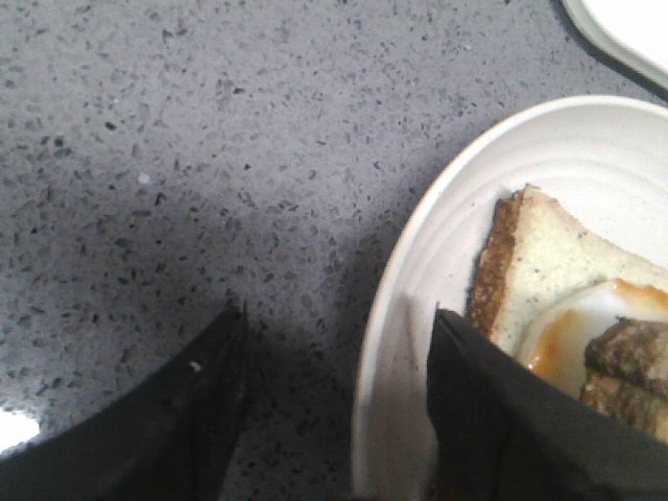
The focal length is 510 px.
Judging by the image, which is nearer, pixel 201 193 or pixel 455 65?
pixel 201 193

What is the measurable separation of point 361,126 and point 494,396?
9.0cm

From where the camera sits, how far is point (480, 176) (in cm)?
14.7

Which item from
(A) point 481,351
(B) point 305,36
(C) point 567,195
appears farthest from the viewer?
(C) point 567,195

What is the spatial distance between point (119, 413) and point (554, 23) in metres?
0.19

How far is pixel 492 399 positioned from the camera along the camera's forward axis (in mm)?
84

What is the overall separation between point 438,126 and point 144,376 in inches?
4.30

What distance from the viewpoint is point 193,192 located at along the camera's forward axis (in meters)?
0.13

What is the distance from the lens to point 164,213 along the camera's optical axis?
4.88 inches

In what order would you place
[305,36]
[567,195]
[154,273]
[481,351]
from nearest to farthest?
[481,351] < [154,273] < [305,36] < [567,195]

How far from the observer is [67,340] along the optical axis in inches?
4.38

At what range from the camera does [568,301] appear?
0.456ft

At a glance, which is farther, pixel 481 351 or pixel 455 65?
pixel 455 65

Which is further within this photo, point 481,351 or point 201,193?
point 201,193

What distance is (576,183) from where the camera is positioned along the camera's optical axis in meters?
0.17

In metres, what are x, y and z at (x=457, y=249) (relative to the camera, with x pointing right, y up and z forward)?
(0.036, -0.007, 0.149)

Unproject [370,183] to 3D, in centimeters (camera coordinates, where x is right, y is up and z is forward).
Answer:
(1.0, 1.3, 14.7)

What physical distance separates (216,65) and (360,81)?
0.139ft

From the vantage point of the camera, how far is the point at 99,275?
116mm

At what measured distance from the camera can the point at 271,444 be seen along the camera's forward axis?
124 millimetres

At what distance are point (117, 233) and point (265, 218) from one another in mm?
36

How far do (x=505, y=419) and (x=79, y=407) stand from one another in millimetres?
87

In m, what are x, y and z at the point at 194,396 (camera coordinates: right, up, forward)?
(-0.022, -0.027, 0.082)
